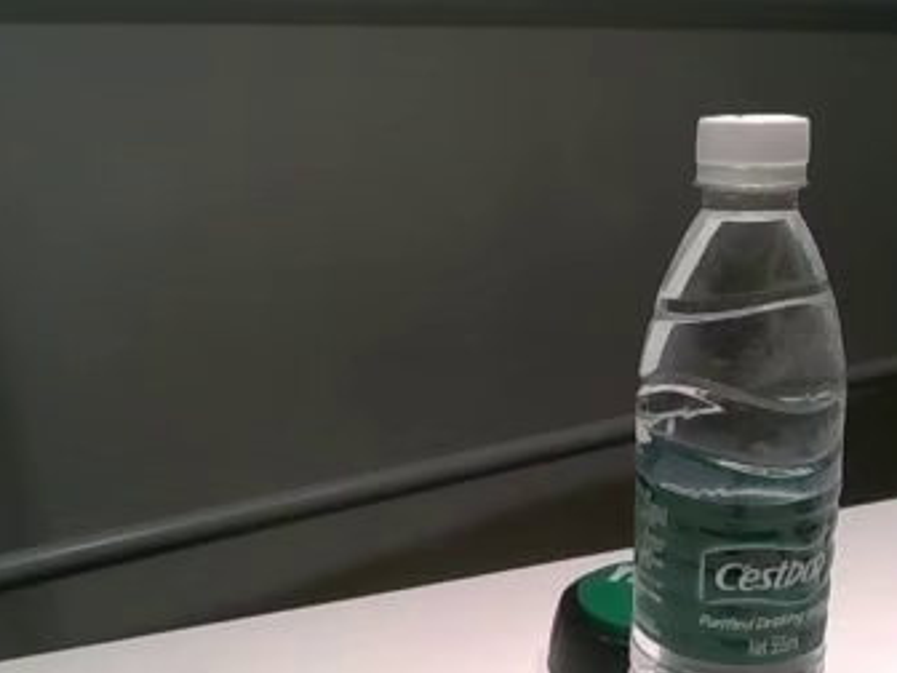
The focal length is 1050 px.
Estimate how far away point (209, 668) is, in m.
0.44
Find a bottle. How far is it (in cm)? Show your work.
Pixel: (743, 367)
Edge pixels: (637, 473), (840, 479)
Apparent span = √((840 - 637)² + (479 - 473)²) = 203 px
Physical span ≈ 6.1 cm
Distance = focal length × physical span / apparent span = 1050 × 6.1 / 203 = 31.6 cm
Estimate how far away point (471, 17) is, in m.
0.70
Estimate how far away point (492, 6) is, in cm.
70.3
